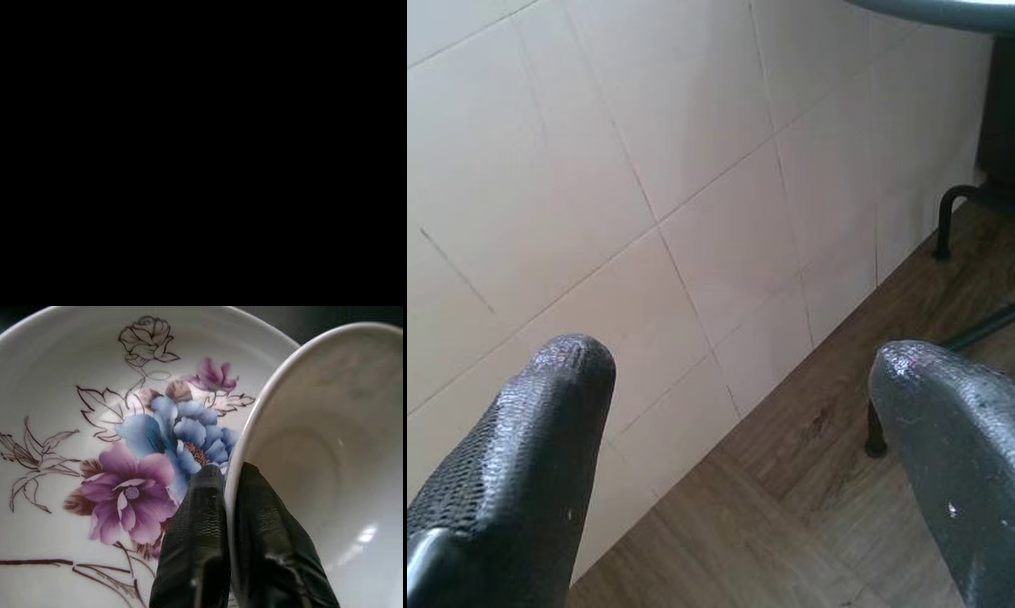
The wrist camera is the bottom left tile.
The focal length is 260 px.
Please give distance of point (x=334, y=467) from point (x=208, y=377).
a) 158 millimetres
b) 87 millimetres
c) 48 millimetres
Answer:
b)
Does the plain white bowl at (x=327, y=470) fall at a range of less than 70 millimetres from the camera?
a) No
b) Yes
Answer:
a)
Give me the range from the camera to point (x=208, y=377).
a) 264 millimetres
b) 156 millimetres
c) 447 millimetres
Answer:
b)
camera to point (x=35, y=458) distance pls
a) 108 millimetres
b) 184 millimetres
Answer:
a)
